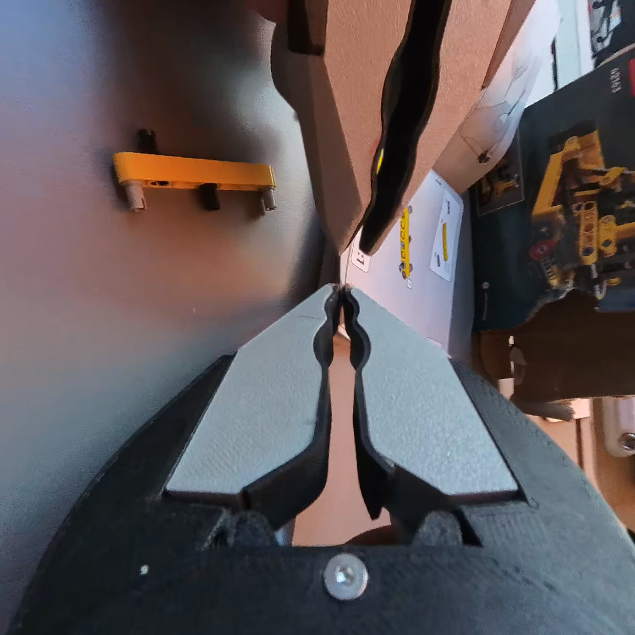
Q: the depth at point (507, 438)? Reply in plain English.
A: Point (507, 438) has a depth from the camera of 7.1 centimetres.
Q: the depth at point (84, 200)? Reply in plain English.
A: Point (84, 200) has a depth from the camera of 11.2 centimetres.
Q: the depth at point (472, 185)? Reply in plain English.
A: Point (472, 185) has a depth from the camera of 25.2 centimetres.
Q: the depth at point (320, 590)? Reply in plain English.
A: Point (320, 590) has a depth from the camera of 4.8 centimetres.
Q: the depth at point (341, 472)? Reply in plain English.
A: Point (341, 472) has a depth from the camera of 16.2 centimetres.
